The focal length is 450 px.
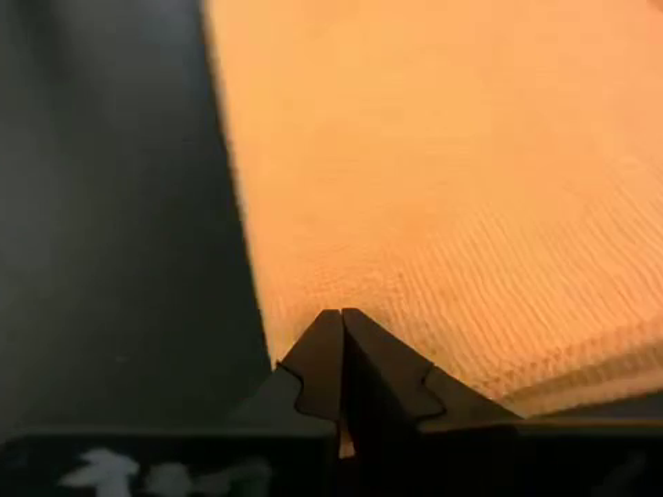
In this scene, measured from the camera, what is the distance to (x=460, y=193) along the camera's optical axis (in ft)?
0.426

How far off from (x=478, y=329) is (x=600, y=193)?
52 mm

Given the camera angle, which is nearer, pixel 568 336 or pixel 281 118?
pixel 568 336

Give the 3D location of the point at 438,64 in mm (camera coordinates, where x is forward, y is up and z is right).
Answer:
(157, 63, 36)

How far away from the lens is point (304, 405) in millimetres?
61

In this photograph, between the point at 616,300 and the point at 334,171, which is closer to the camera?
the point at 616,300

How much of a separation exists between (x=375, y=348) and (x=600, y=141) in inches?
3.89

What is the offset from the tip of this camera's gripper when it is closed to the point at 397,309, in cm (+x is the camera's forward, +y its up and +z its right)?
(0.6, 0.3, 1.5)

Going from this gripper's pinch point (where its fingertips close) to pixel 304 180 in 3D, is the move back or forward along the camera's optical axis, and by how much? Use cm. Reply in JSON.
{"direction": "forward", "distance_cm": 2.9}

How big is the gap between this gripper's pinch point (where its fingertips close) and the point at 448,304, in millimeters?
28

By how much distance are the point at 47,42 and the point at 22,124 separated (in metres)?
0.052

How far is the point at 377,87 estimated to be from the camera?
0.155 meters

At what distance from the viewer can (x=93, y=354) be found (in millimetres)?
119

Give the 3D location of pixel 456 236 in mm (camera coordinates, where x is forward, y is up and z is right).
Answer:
(124, 3, 33)

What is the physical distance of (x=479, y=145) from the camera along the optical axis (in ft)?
0.452

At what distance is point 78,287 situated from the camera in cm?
12.9

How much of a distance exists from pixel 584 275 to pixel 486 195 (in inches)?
1.26

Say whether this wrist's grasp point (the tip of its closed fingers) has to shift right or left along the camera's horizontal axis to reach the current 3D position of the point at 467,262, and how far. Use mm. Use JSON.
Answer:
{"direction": "right", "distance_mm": 33}

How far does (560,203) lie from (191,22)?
0.535 ft

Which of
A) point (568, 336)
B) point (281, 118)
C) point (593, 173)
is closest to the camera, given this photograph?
point (568, 336)

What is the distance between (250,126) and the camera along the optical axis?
0.154 metres

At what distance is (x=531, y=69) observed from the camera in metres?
0.151

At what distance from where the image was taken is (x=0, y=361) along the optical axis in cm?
11.9

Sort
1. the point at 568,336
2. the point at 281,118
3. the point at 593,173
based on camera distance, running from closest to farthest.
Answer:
the point at 568,336
the point at 593,173
the point at 281,118

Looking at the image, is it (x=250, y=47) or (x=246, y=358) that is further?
(x=250, y=47)

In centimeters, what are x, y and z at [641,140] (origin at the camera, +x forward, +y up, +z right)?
(13.3, 3.1, 8.7)
